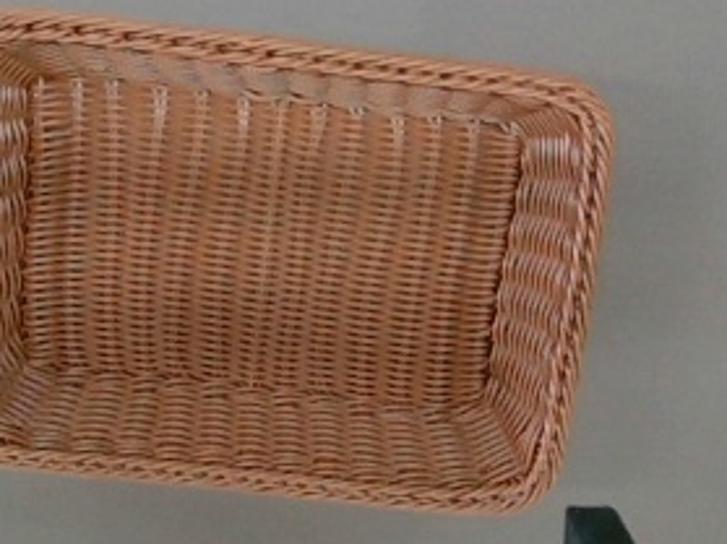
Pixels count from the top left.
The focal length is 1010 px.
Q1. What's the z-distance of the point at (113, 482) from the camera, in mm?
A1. 614 mm

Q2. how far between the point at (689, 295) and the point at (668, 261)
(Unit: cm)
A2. 2.5 cm

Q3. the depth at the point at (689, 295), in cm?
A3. 60.5 cm

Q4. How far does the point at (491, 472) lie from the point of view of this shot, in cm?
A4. 57.8 cm

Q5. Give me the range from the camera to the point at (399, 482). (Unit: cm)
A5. 56.9 cm

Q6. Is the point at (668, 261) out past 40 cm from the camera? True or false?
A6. true

